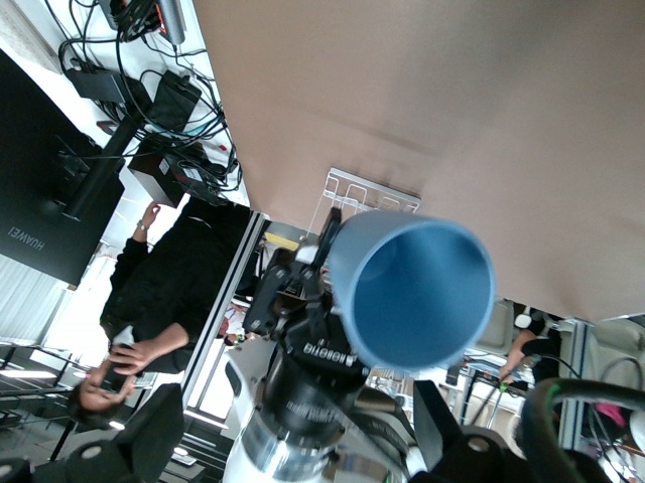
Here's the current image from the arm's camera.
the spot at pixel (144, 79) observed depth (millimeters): 846
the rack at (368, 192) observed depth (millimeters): 939
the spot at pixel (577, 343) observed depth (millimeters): 1361
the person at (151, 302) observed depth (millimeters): 1388
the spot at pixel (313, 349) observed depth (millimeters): 316
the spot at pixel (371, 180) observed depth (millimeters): 903
